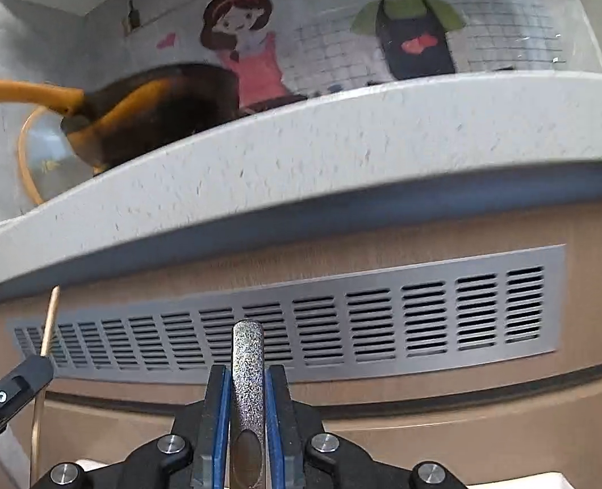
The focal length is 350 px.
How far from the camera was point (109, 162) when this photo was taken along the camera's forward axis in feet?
1.548

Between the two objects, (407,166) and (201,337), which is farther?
(201,337)

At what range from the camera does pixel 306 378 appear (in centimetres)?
25.0

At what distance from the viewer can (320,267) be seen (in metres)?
0.231

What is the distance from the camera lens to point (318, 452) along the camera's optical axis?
71 millimetres

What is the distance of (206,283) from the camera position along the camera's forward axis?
0.251 m

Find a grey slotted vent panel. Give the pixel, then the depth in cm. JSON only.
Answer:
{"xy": [306, 316], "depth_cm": 24.0}

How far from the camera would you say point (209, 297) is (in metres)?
0.252

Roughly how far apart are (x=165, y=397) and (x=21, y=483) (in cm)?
50.6

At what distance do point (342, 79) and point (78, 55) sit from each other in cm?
73.6

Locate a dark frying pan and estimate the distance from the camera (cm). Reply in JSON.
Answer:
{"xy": [164, 111], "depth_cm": 43.1}

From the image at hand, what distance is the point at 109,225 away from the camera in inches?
8.99

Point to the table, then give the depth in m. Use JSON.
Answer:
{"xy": [249, 168], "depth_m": 0.200}

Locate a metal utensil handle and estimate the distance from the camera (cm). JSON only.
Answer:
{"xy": [247, 412], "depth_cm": 10.7}

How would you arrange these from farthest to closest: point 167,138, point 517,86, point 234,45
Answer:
point 234,45 → point 167,138 → point 517,86

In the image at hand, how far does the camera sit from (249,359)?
4.81 inches

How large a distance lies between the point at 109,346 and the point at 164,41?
81.2 cm

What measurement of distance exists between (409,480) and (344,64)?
794mm

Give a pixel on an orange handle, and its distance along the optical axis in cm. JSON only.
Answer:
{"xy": [22, 91], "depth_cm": 28.9}

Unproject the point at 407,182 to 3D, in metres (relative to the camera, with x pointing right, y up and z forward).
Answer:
(0.059, 0.035, 0.185)

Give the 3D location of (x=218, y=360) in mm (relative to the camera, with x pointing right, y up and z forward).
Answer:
(-65, -92, 264)

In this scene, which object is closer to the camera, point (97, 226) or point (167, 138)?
point (97, 226)

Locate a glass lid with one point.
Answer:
[45, 157]
